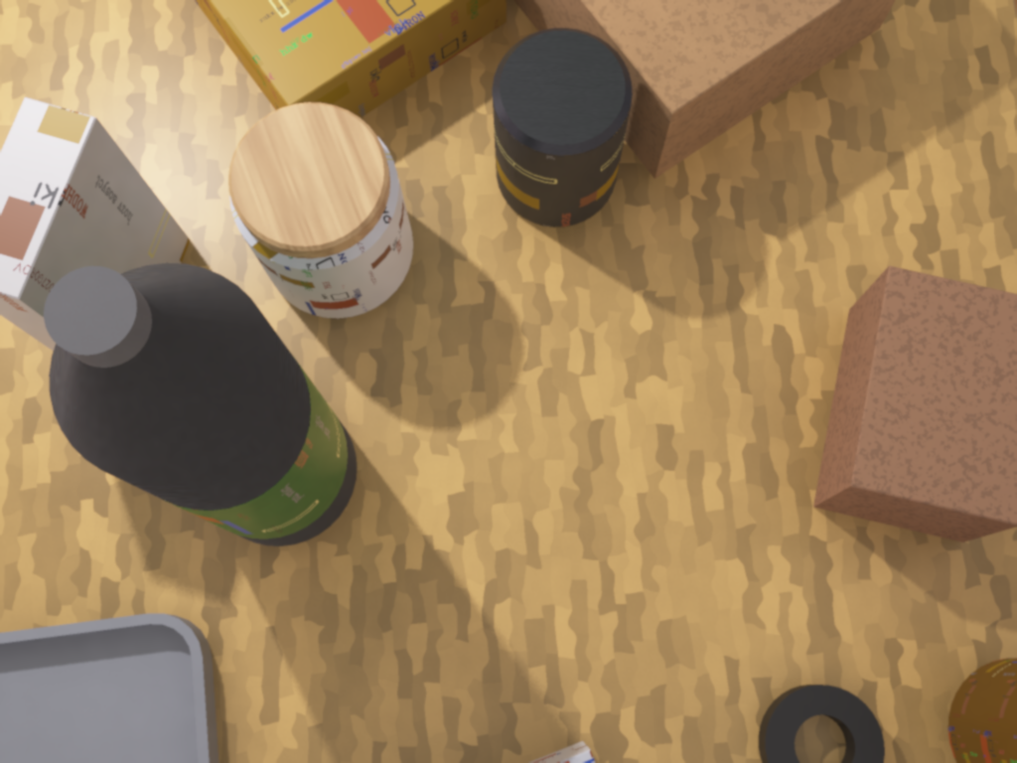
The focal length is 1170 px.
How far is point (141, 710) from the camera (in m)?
0.65
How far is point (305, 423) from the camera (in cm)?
51.8
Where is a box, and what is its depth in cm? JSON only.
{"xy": [72, 211], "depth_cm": 55.8}
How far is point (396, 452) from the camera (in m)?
0.68
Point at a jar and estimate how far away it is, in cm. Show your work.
Pixel: (322, 209)
Edges: (249, 246), (396, 173)
Span in pixels = √((396 - 249)² + (246 - 173)²) = 164 px
Physical span ≈ 8.6 cm
Distance = focal length × physical span / span in pixels = 1170 × 8.6 / 164 = 61.4 cm
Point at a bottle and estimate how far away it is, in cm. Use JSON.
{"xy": [196, 400], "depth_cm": 42.1}
